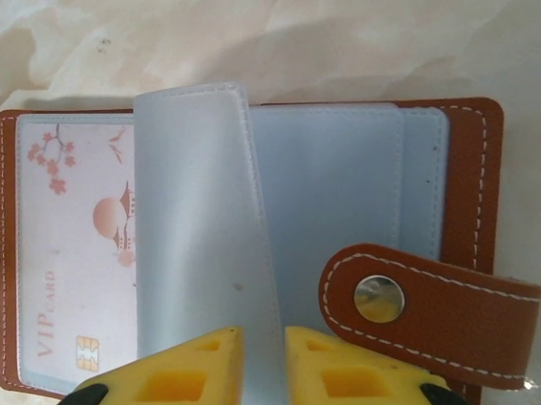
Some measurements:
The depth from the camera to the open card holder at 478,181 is 8.5 centimeters.
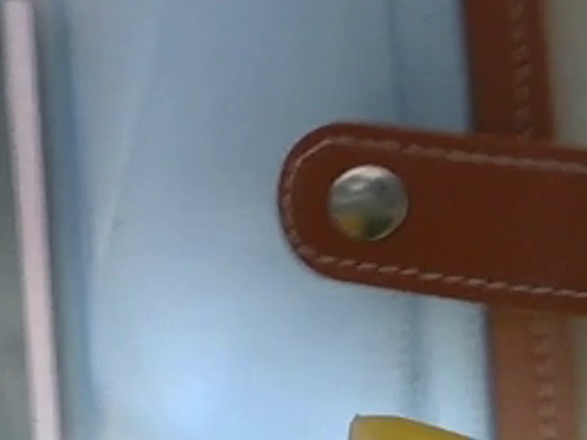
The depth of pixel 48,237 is 16.0 centimeters.
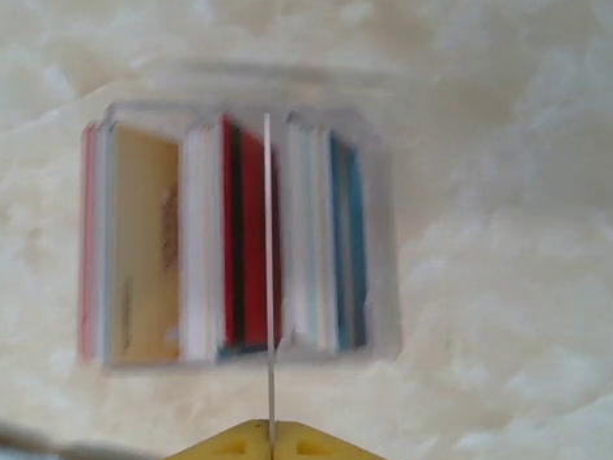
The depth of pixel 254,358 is 24.1 centimeters.
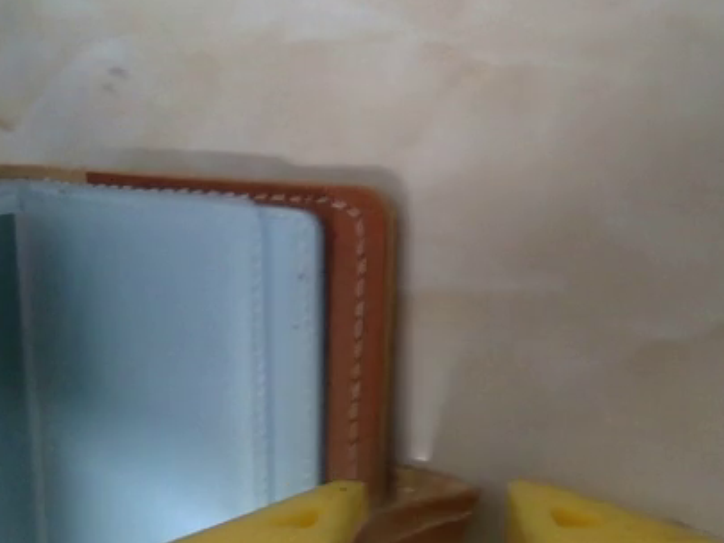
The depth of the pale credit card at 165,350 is 11.2 centimeters.
